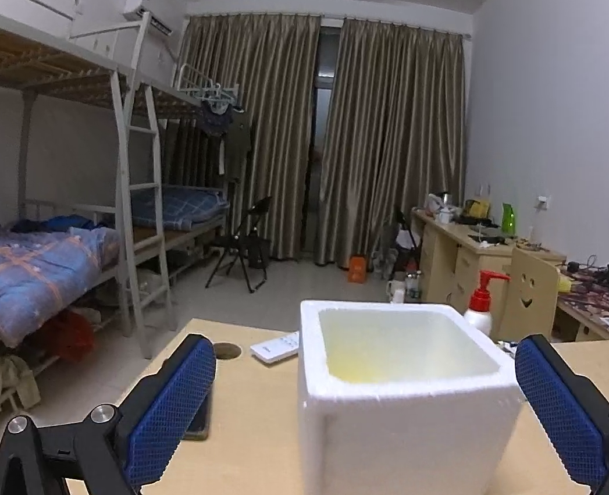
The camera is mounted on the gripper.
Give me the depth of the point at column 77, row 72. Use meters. 1.489 m
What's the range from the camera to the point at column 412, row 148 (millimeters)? 3550 mm
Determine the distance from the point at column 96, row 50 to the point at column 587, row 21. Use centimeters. 356.1 cm
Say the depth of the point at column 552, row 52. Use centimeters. 168.7 cm
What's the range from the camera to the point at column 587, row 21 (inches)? 49.3 in
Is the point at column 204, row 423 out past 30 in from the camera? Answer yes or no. no
